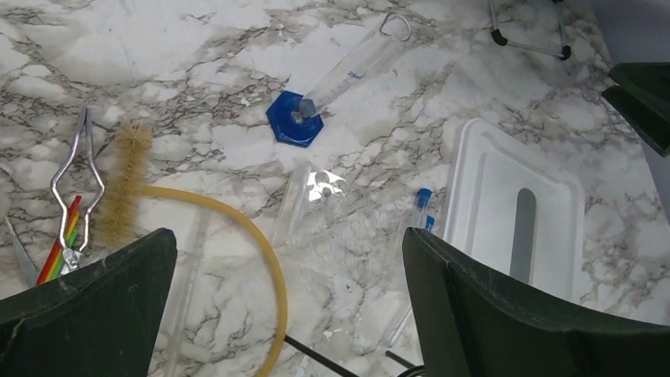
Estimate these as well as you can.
Q: Is the gripper going to be short of the blue cap at [425, 194] even after moving 10 centimetres in the direction it points? (Y/N)
A: Y
Q: Which way should I jog the tool to line it up with the blue cap at [425, 194], left or right?
A: right
